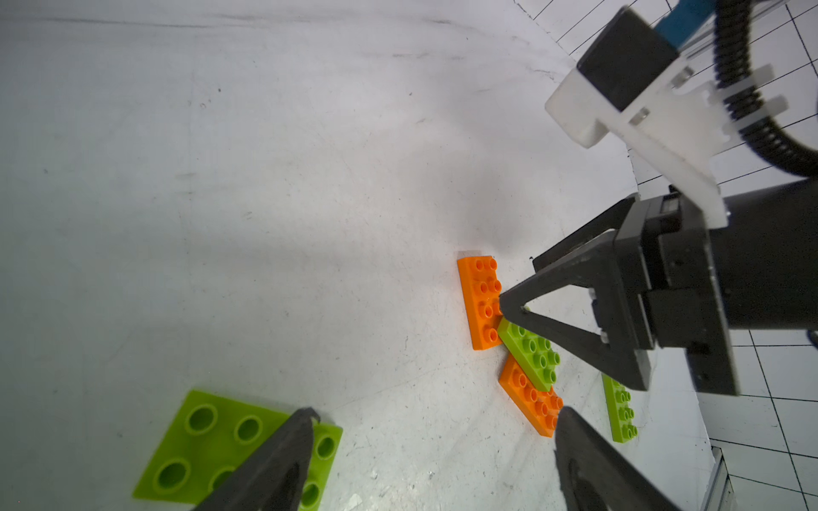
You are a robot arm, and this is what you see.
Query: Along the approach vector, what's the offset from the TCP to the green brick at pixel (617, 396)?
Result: 145 mm.
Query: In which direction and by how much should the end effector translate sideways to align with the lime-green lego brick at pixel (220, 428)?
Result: 73 mm to the left.
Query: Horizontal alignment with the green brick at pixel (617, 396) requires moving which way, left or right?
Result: Right.
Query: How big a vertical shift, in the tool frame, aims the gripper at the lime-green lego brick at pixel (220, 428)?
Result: 13 mm down.
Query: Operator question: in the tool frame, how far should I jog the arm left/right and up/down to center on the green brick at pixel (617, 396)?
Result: 210 mm to the right / 174 mm down.
